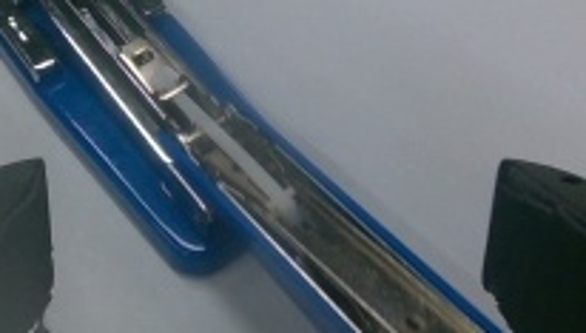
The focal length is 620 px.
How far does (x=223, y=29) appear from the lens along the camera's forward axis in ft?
0.761

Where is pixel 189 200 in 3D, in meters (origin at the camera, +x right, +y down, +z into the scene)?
(-0.029, 0.010, 0.172)

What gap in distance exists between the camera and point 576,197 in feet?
0.291

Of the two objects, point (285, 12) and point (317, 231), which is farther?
point (285, 12)

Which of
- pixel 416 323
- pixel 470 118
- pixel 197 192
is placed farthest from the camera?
pixel 470 118

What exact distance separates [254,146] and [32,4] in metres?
0.108

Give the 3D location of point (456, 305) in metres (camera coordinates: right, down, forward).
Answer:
(0.033, 0.028, 0.132)

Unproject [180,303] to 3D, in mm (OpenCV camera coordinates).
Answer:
(-32, 38, 173)

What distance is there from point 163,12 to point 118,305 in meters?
0.107

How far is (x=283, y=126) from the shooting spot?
210mm

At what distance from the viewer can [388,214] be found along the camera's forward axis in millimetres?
194

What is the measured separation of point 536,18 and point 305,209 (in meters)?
0.148

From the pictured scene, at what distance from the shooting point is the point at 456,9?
0.811 ft

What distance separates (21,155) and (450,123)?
0.471 feet

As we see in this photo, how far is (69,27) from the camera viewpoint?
7.63 inches

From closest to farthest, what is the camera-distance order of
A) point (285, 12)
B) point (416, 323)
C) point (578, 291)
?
point (578, 291) < point (416, 323) < point (285, 12)

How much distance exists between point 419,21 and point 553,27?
5.0cm

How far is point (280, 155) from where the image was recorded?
0.161 metres

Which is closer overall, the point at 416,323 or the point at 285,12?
the point at 416,323

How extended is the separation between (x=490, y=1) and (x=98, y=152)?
0.534 ft

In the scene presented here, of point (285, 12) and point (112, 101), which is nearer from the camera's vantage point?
point (112, 101)

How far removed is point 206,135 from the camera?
16.5 cm

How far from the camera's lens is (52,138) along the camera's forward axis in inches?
7.82
